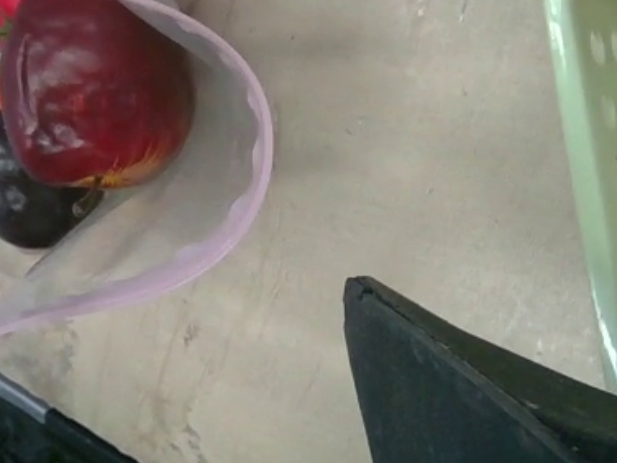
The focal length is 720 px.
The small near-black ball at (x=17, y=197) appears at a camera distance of 27.6 cm.
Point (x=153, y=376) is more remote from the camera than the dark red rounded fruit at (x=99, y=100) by 17.1 cm.
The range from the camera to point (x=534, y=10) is 25.2 cm.
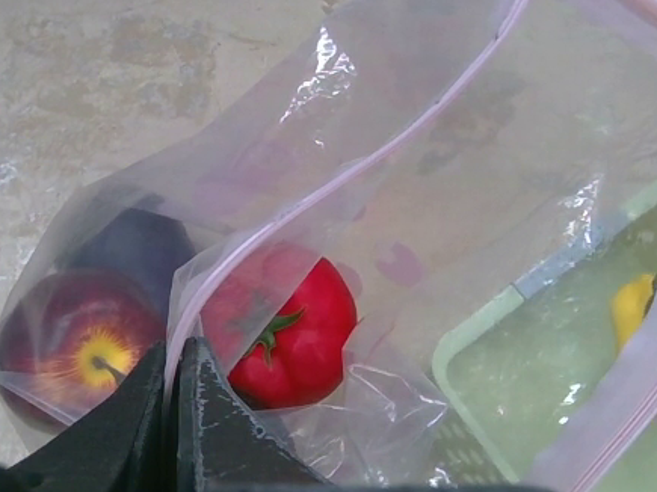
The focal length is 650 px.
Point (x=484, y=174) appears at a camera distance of 46.5 cm.
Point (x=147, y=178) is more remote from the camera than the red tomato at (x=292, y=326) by 10.5 cm.
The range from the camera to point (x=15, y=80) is 40.4 cm.
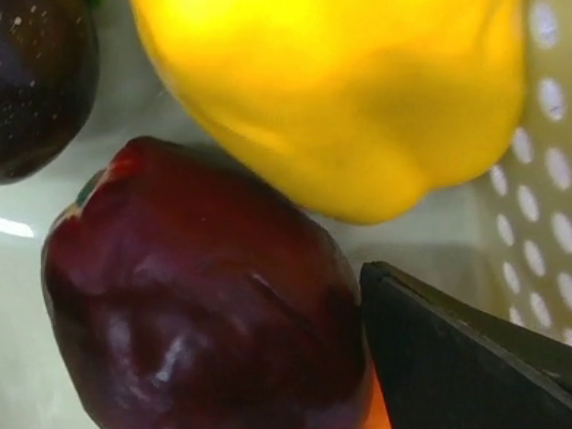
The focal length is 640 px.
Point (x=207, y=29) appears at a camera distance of 10.6 cm.
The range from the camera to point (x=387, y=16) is 10.7 cm.
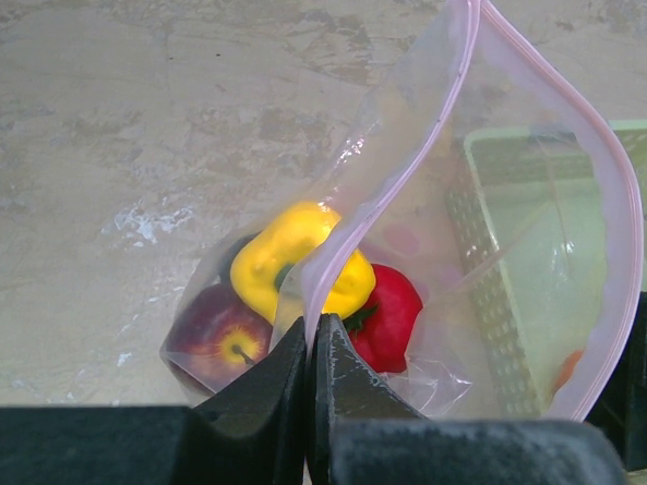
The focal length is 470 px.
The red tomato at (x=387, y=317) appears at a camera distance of 29.2 cm.
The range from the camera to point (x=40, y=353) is 37.4 cm.
